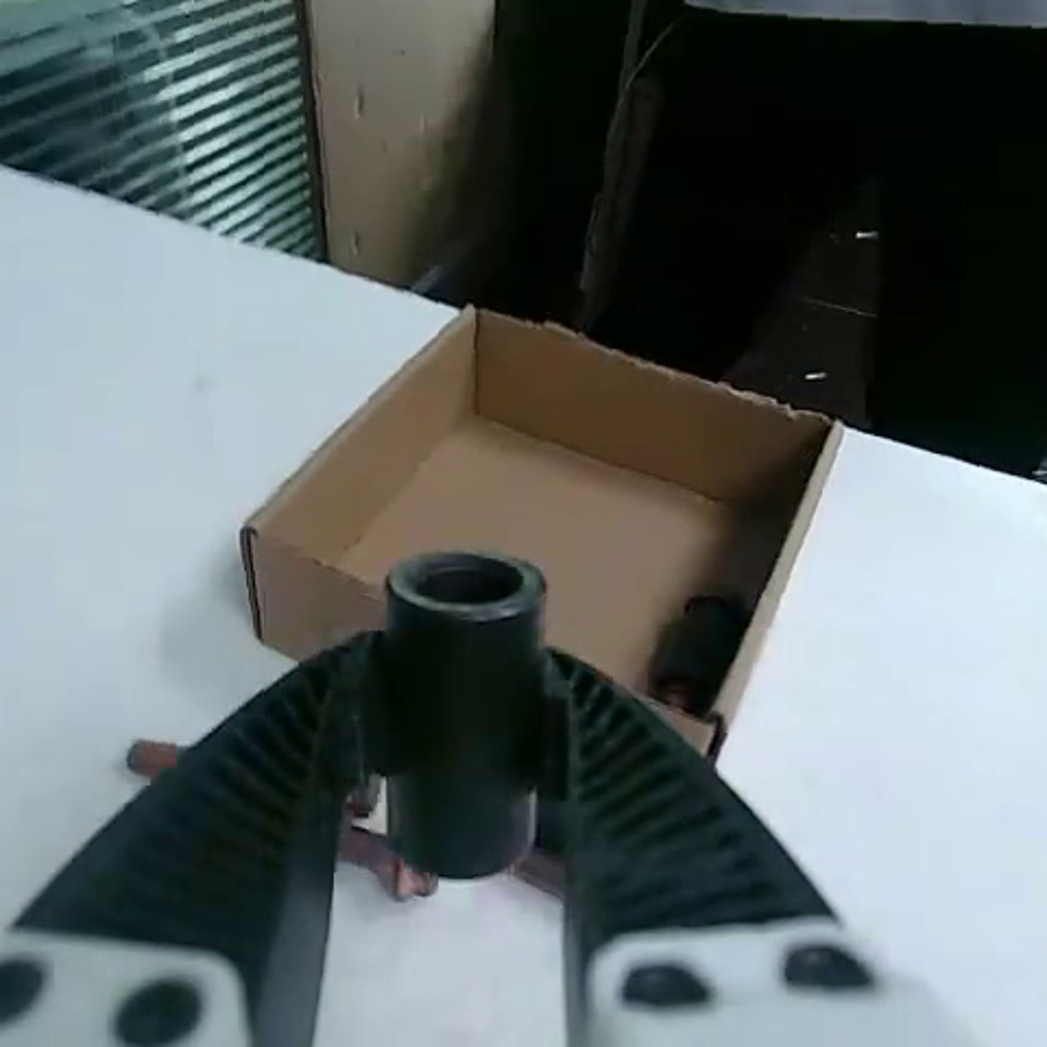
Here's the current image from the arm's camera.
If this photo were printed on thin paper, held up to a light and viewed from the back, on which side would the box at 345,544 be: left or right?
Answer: right
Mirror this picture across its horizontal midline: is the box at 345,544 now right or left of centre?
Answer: left
